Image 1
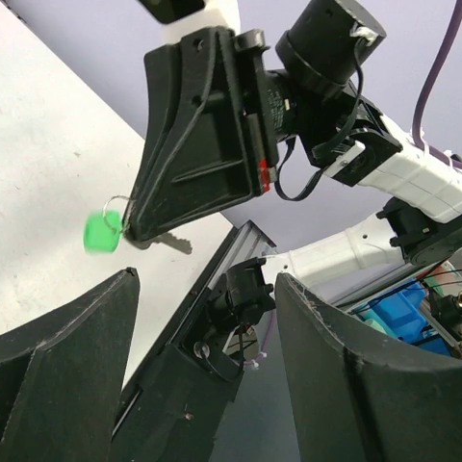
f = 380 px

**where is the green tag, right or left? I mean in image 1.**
left

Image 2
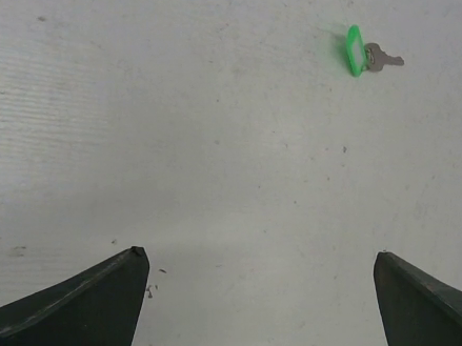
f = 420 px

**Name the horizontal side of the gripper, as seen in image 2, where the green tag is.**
right

